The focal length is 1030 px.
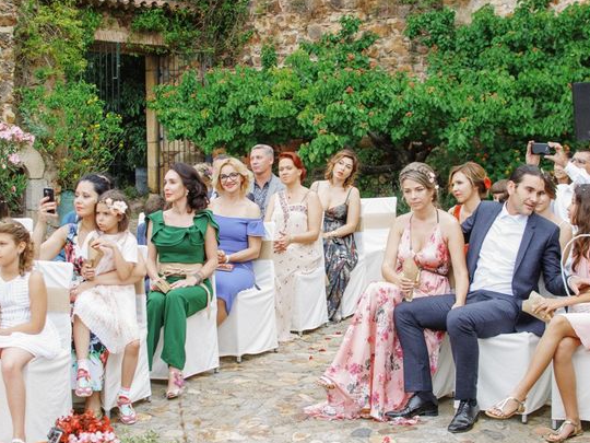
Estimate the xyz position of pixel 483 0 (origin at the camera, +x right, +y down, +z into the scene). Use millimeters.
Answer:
(2399, -2809, 13043)

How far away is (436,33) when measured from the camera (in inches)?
523

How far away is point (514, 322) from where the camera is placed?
5.95 meters

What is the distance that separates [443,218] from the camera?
6293 millimetres

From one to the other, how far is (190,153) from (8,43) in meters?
3.68

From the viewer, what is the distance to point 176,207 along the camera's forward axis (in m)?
7.04

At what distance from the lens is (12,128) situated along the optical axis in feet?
35.7

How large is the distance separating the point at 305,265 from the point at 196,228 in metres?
1.74

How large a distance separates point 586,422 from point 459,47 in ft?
26.0

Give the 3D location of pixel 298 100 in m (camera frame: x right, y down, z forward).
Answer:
(0.05, -1.48, 12.54)

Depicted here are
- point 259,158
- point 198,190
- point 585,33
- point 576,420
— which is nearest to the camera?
point 576,420

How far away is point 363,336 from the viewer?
6142 mm

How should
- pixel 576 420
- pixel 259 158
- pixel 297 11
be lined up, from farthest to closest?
1. pixel 297 11
2. pixel 259 158
3. pixel 576 420

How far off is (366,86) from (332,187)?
369 centimetres

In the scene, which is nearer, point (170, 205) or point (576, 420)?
point (576, 420)

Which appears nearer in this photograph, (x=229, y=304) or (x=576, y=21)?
(x=229, y=304)

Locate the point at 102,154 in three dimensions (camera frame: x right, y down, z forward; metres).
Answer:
(-2.55, -0.88, 13.62)

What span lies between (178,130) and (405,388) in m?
8.01

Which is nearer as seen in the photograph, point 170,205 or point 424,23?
point 170,205

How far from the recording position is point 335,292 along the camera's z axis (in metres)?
8.95

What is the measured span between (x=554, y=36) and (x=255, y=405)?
294 inches

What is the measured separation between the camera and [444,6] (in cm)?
1340

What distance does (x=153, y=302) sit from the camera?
661cm
